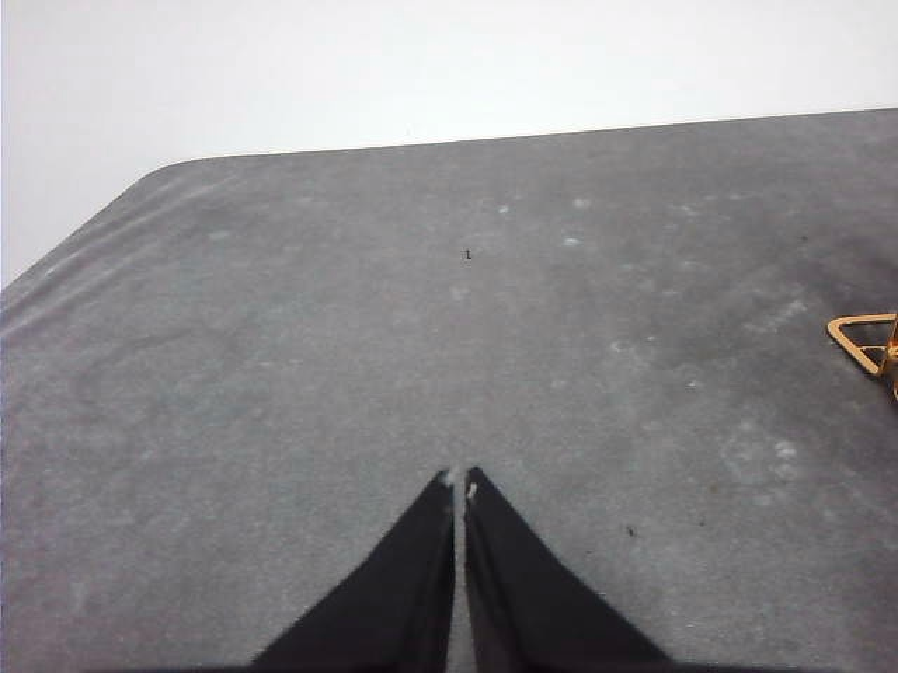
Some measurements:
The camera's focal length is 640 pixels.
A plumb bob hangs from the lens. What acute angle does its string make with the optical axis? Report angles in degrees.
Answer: 56
